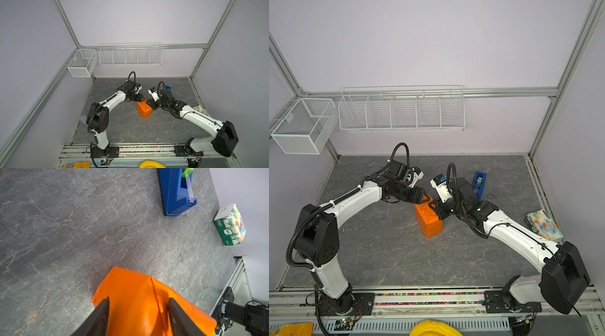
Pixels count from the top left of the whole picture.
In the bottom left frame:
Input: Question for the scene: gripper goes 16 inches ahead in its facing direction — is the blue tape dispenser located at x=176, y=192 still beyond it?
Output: No.
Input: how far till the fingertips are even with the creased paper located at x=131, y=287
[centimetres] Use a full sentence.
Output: For the fingertips to be even with the creased paper located at x=131, y=287, the arm must advance 0.9 centimetres.
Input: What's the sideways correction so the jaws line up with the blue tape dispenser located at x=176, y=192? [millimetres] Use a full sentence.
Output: The horizontal offset in the image from the tool tip to the blue tape dispenser located at x=176, y=192 is 102 millimetres right.
